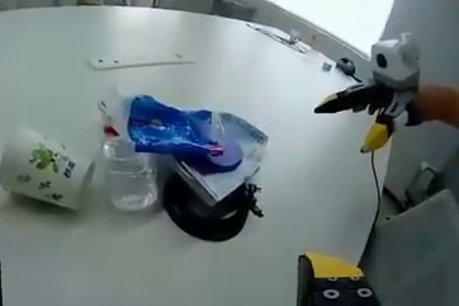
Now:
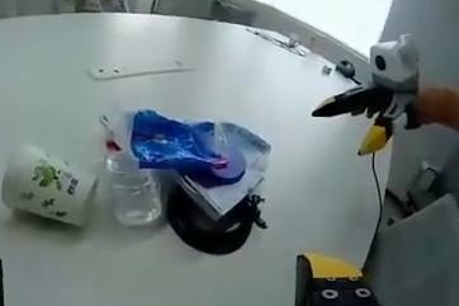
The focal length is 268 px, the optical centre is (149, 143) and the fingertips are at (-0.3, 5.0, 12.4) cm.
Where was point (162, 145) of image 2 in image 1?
[159, 131]
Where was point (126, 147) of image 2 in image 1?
[123, 132]
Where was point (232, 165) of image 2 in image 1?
[229, 153]
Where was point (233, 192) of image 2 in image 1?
[230, 179]
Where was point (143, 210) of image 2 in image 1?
[139, 194]
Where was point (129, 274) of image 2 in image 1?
[124, 259]
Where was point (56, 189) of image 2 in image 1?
[52, 172]
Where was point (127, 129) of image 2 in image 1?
[124, 114]
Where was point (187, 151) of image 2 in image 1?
[183, 137]
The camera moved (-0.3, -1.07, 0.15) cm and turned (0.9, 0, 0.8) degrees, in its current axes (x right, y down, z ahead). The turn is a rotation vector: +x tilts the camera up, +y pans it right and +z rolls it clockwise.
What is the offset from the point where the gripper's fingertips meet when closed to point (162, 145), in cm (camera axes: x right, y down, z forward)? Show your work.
Match in image 1: (159, 131)
Lens distortion: small
With the camera's turn undone = (159, 131) rotated by (-0.9, 0, -0.8) degrees = (159, 135)
Disparity in y = 135 - 145 = -10 px
Pixels from centre = 135 - 143 = -8 px
Depth = (focal length * move down - pixels from centre * move ahead) / disparity = (268 * (-1.07) - (-8) * 0.15) / (-10) = (-286.76 - (-1.2)) / (-10) = -285.56 / (-10) = 28.6 cm
Right of the camera = (x - centre x) * depth / focal length = (162 - 149) * 28.6 / 268 = 1.4 cm
Down from the camera = (y - centre y) * depth / focal length = (145 - 143) * 28.6 / 268 = 0.2 cm
From the fingertips = (right, down, depth) - fingertips = (1.4, 0.2, 28.6) - (-0.3, 5.0, 12.4) = (1.7, -4.8, 16.2) cm
Would the fingertips close on that exact spot? no
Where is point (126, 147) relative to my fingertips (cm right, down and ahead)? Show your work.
Match in image 1: (123, 132)
Lens distortion: too large to triangulate
Depth by eye ≈ 25.8 cm
Right of the camera = (x - centre x) * depth / focal length = (126 - 149) * 25.8 / 268 = -2.2 cm
Down from the camera = (y - centre y) * depth / focal length = (147 - 143) * 25.8 / 268 = 0.4 cm
From the fingertips = (right, down, depth) - fingertips = (-2.2, 0.4, 25.8) - (-0.3, 5.0, 12.4) = (-1.9, -4.6, 13.4) cm
Would the fingertips close on that exact spot? no
